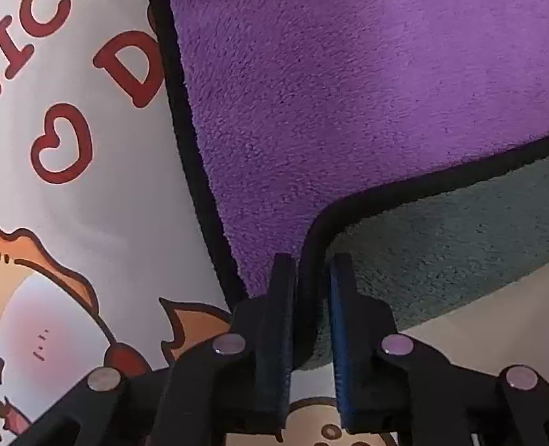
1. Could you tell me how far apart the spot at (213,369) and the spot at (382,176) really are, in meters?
That's roughly 0.09m.
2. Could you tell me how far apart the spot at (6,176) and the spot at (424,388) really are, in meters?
That's roughly 0.16m.
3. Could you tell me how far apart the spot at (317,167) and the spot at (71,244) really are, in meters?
That's roughly 0.10m.
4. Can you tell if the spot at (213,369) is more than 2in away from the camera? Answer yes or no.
yes
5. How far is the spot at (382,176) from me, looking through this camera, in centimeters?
14cm from the camera.
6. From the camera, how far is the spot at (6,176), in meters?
Estimated at 0.14m.
